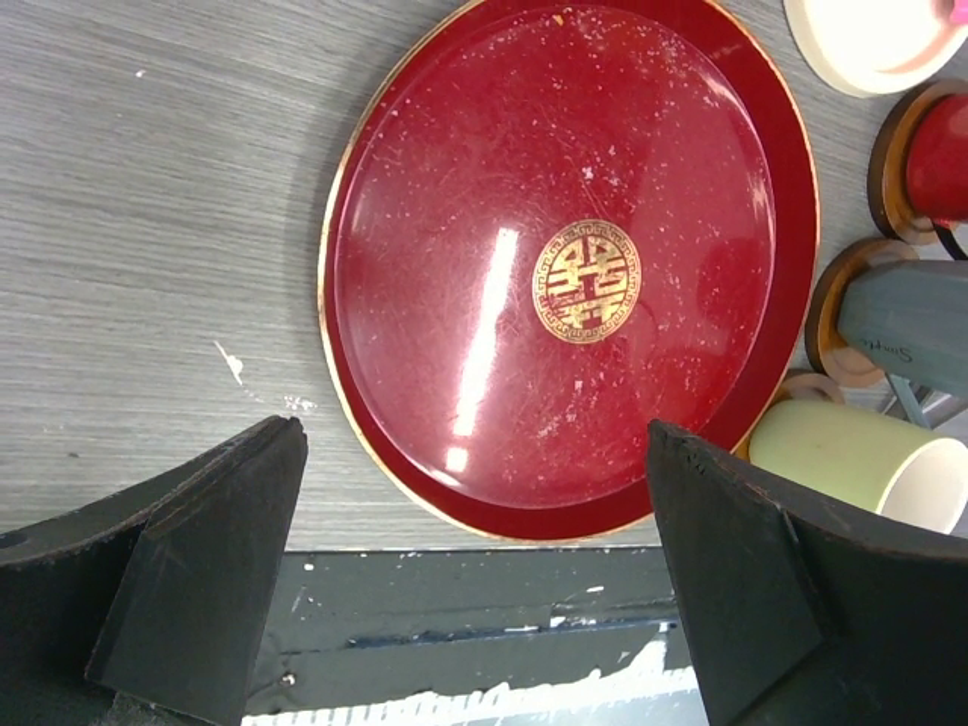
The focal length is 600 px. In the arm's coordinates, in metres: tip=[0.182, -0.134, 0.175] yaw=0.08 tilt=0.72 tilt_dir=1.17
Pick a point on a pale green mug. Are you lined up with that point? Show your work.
Pale green mug: pixel (874, 462)
Going straight down, the gripper lands at: (352, 329)
Gap right in the picture ≈ 0.269 m
Gap up in the picture ≈ -0.077 m
Picture right, in the arm's axes = (cos(yaw), sin(yaw)) = (cos(0.08), sin(0.08)) = (0.997, 0.080)
Picture up, in the arm's axes = (-sin(yaw), cos(yaw)) = (-0.080, 0.997)
Move = gap right × picture right + gap up × picture up = 0.269 × (0.997, 0.080) + (-0.077) × (-0.080, 0.997) = (0.274, -0.055) m
Goal = tip + move = (0.182, -0.134) + (0.274, -0.055) = (0.456, -0.189) m
Distance to move = √(0.274² + (-0.055)²) = 0.279 m
Lined up (within 0.02 m)? 0.279 ≥ 0.02, so no
